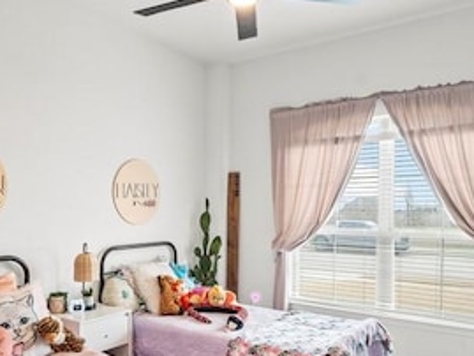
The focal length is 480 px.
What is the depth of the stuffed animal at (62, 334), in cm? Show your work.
Edge pixels: (40, 319), (80, 352)
Real size ~ 29.4 cm
Size in pixels = sqrt((80 - 40)**2 + (352 - 319)**2) = 52 px
Distance = focal length * real size / size in pixels = 480 * 29.4 / 52 = 271.4 cm
